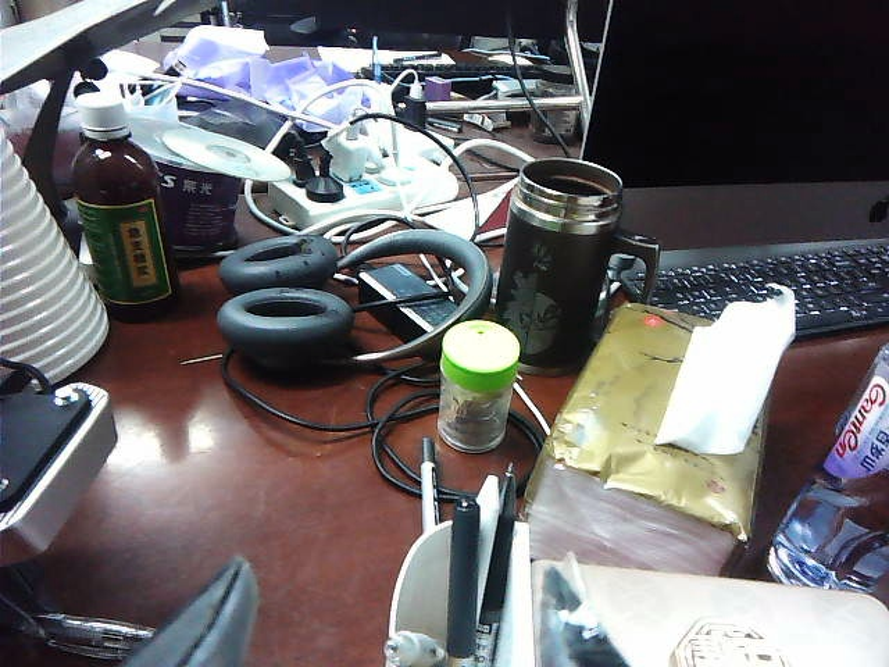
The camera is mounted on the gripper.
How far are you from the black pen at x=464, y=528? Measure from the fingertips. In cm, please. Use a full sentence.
The Euclidean distance from the gripper fingertips to the black pen at x=464, y=528 is 14.3 cm.

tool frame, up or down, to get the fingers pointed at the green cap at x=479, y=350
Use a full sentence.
In the gripper frame, the vertical direction toward the green cap at x=479, y=350 is down.

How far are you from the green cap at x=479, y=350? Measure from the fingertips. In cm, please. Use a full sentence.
The Euclidean distance from the gripper fingertips to the green cap at x=479, y=350 is 31.0 cm.

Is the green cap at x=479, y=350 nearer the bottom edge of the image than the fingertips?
No.

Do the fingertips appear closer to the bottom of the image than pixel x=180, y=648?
No.

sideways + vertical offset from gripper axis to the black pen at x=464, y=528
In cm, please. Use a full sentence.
The in-plane displacement from the gripper axis to the black pen at x=464, y=528 amounts to 1.1 cm right and 10.3 cm down.

